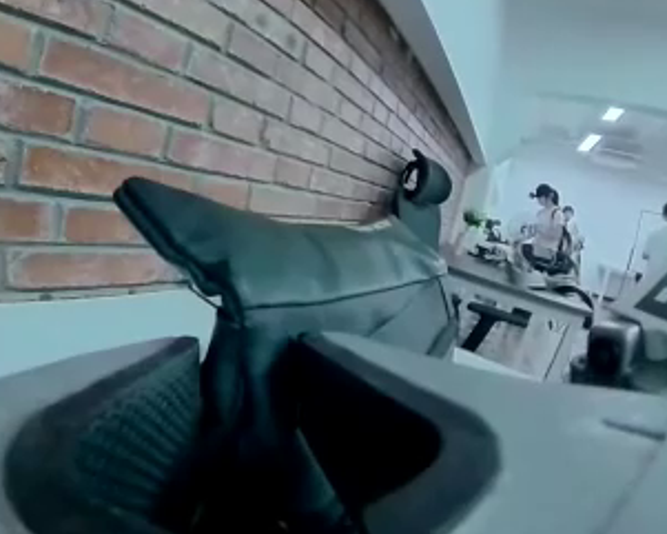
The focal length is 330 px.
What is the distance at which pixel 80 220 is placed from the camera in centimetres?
30.7

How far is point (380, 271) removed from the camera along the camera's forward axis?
16.9 cm

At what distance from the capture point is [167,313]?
1.483 ft

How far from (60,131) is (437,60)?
1035 mm

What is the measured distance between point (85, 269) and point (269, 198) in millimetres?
343

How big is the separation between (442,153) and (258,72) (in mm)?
1470

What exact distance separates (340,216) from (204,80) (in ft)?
1.78

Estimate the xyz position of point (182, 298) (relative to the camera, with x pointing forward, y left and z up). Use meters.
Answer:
(0.484, 0.225, -0.055)

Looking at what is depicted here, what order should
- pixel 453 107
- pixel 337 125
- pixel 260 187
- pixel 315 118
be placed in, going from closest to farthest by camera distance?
pixel 260 187
pixel 315 118
pixel 337 125
pixel 453 107

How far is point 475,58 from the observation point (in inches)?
46.40

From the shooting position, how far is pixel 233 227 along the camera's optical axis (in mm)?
110

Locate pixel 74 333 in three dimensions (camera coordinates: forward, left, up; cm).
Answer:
(32.7, 29.5, -9.6)

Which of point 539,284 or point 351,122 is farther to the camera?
point 539,284

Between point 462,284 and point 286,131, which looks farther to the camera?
point 462,284

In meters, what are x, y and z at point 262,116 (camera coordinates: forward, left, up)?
(0.501, 0.111, 0.247)

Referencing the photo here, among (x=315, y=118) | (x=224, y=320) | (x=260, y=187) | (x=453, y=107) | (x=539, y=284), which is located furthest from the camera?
(x=539, y=284)

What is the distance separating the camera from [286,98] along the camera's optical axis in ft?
1.76

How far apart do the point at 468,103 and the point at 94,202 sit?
1423mm

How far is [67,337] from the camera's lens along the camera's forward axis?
319 millimetres

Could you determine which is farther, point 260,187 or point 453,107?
point 453,107

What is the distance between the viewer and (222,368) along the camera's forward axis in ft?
0.33

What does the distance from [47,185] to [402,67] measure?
3.353 feet

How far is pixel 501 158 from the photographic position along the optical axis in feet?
8.68
